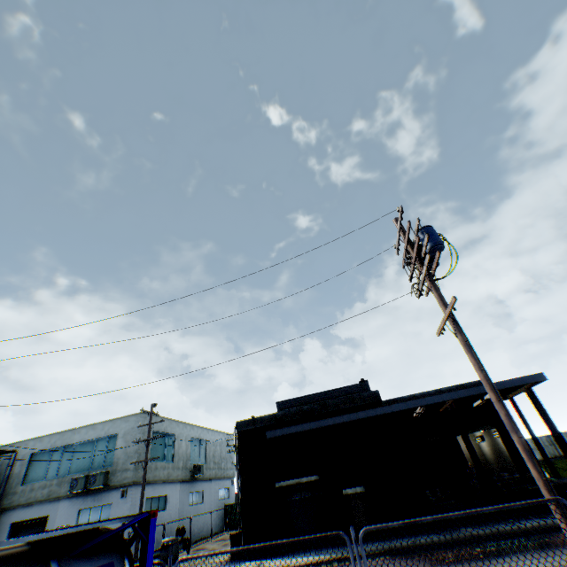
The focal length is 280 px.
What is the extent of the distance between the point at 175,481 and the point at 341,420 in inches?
761

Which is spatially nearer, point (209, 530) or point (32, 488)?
point (32, 488)

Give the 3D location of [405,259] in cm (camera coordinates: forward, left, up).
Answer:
(968, -416, 83)

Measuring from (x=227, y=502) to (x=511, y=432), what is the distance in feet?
125

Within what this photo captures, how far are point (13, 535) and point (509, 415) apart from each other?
3508 centimetres

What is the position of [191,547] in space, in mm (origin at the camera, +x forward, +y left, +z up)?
(23938, 7742, -22329)

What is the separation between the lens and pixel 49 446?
25062 millimetres

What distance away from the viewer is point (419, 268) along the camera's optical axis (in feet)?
28.6

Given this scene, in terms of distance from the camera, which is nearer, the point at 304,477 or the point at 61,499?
the point at 304,477

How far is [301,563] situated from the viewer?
1330cm

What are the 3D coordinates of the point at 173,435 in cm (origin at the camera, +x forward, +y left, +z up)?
(2778, 1081, -1489)

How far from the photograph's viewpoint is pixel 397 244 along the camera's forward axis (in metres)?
10.1

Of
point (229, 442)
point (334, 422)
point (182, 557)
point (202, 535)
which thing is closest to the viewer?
point (182, 557)

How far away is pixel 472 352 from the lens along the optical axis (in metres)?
7.02

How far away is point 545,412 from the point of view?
16.1 meters

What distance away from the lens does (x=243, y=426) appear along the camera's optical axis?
64.0ft

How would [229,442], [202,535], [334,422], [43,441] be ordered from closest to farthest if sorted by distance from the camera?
[334,422] < [43,441] < [202,535] < [229,442]

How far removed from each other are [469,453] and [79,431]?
3026 centimetres

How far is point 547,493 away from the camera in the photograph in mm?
5418

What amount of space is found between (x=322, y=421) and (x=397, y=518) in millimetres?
5916

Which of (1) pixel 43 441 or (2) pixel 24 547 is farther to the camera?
(1) pixel 43 441

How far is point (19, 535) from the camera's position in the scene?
22.2 metres

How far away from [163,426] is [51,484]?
8.95m
